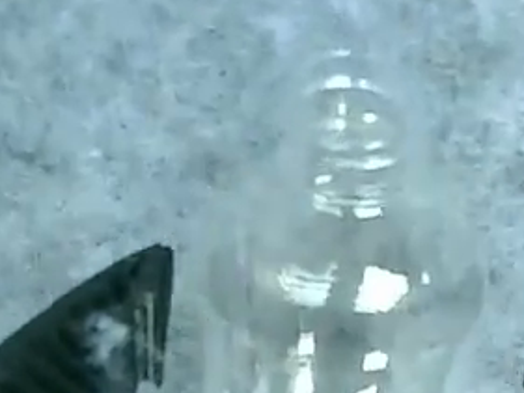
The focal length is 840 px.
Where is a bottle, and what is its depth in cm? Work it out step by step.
Position in the image: (345, 278)
Endpoints: (207, 306), (482, 306)
Size in pixels = 482 - 207 = 275 px
Physical size ≈ 4.8 cm
Distance = focal length * physical size / size in pixels = 840 * 4.8 / 275 = 14.7 cm
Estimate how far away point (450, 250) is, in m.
0.140
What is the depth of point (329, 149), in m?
0.135
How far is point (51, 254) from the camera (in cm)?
15.4
